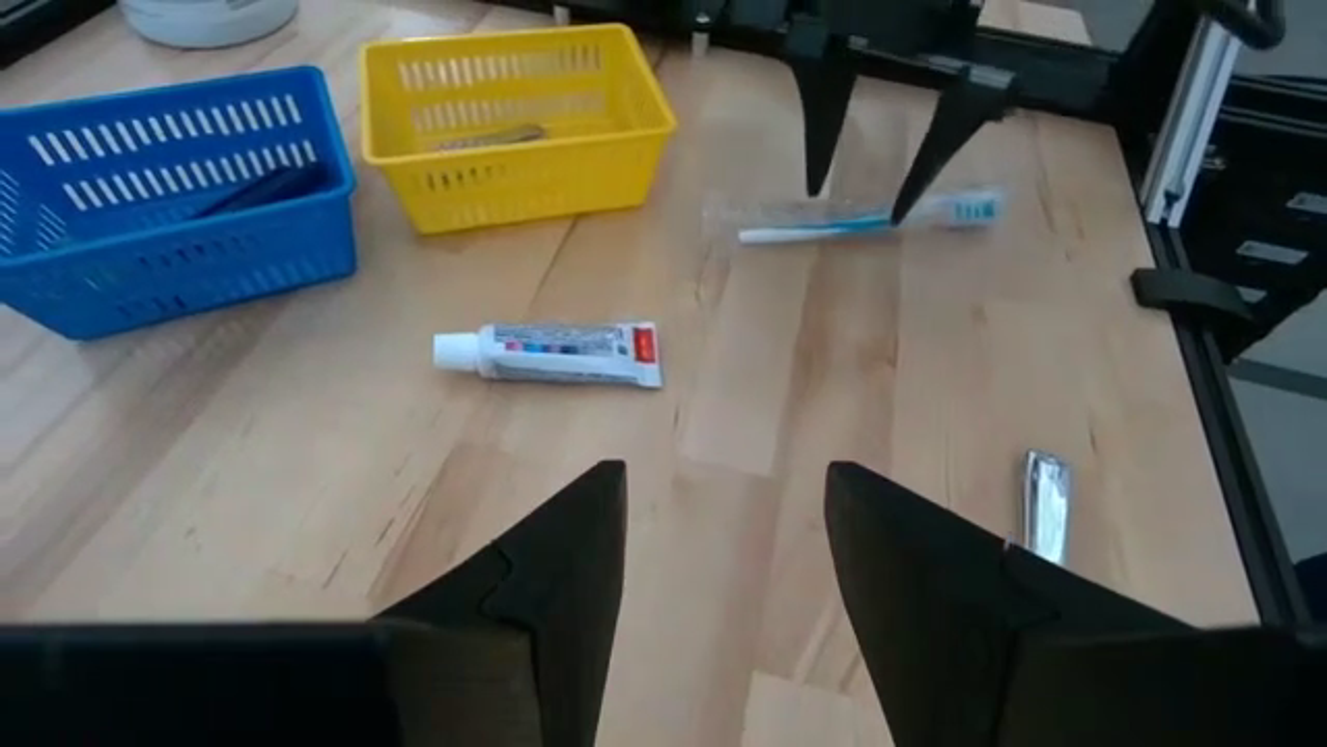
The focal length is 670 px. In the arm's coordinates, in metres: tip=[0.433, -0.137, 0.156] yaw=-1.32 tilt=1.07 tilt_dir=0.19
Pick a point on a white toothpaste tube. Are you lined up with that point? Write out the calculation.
White toothpaste tube: pixel (560, 353)
Spot straight below the gripper: (648, 736)
Offset right in the picture ≈ -0.045 m
Offset up in the picture ≈ 0.147 m
Picture right, in the arm's axes = (cos(yaw), sin(yaw)) = (cos(-1.32), sin(-1.32)) = (0.248, -0.969)
Picture up, in the arm's axes = (-sin(yaw), cos(yaw)) = (0.969, 0.248)
Move = offset right × picture right + offset up × picture up = -0.045 × (0.248, -0.969) + 0.147 × (0.969, 0.248) = (0.131, 0.080) m
Goal = tip + move = (0.433, -0.137) + (0.131, 0.080) = (0.564, -0.057) m
Length of the move = √(0.131² + 0.080²) = 0.153 m
Lined up (within 0.02 m)? 0.153 ≥ 0.02, so no
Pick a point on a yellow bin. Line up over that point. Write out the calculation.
Yellow bin: pixel (560, 84)
Spot straight below the gripper: (648, 736)
Offset right in the picture ≈ -0.068 m
Offset up in the picture ≈ 0.352 m
Picture right, in the arm's axes = (cos(yaw), sin(yaw)) = (cos(-1.32), sin(-1.32)) = (0.248, -0.969)
Picture up, in the arm's axes = (-sin(yaw), cos(yaw)) = (0.969, 0.248)
Move = offset right × picture right + offset up × picture up = -0.068 × (0.248, -0.969) + 0.352 × (0.969, 0.248) = (0.324, 0.153) m
Goal = tip + move = (0.433, -0.137) + (0.324, 0.153) = (0.757, 0.016) m
Length of the move = √(0.324² + 0.153²) = 0.358 m
Lined up before the move (within 0.02 m)? 0.358 ≥ 0.02, so no
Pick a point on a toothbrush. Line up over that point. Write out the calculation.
Toothbrush: pixel (969, 208)
Spot straight below the gripper: (648, 736)
Offset right in the picture ≈ 0.176 m
Offset up in the picture ≈ 0.274 m
Picture right, in the arm's axes = (cos(yaw), sin(yaw)) = (cos(-1.32), sin(-1.32)) = (0.248, -0.969)
Picture up, in the arm's axes = (-sin(yaw), cos(yaw)) = (0.969, 0.248)
Move = offset right × picture right + offset up × picture up = 0.176 × (0.248, -0.969) + 0.274 × (0.969, 0.248) = (0.309, -0.103) m
Goal = tip + move = (0.433, -0.137) + (0.309, -0.103) = (0.742, -0.240) m
Length of the move = √(0.309² + (-0.103)²) = 0.326 m
Lined up before the move (within 0.02 m)? 0.326 ≥ 0.02, so no
